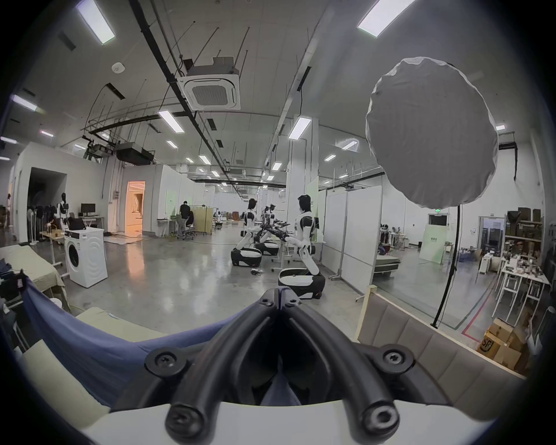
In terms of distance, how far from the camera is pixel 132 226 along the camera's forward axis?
5.645m

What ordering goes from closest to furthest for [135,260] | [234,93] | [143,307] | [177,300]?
[143,307] → [177,300] → [234,93] → [135,260]

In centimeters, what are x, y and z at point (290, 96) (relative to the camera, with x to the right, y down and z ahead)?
(33.0, -321.7, 342.1)

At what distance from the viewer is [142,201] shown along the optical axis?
18.571 feet

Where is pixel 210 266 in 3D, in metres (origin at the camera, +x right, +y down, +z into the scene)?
(-1.572, 1.008, 3.552)

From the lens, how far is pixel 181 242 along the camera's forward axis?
18.317 feet

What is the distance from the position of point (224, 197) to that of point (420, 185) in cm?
795.7

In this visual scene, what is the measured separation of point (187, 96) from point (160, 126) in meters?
5.953

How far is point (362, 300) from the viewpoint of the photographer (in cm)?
222.9

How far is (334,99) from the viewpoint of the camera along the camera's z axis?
14.296ft

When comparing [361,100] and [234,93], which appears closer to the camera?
[234,93]

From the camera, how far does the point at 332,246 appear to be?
3644mm

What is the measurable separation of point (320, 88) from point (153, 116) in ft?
16.326

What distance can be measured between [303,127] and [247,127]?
410.5 centimetres

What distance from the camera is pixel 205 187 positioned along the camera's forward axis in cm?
773.0

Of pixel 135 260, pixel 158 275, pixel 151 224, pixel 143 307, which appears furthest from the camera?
pixel 151 224

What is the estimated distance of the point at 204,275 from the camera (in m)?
2.960

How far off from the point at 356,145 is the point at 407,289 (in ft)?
23.113

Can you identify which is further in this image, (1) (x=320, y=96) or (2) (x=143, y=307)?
(1) (x=320, y=96)

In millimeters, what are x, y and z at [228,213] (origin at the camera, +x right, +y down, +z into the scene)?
(-2419, -442, 7801)

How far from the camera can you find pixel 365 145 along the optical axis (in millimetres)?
6985

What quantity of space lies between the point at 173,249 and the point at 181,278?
239.3cm

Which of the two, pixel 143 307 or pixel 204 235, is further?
pixel 204 235
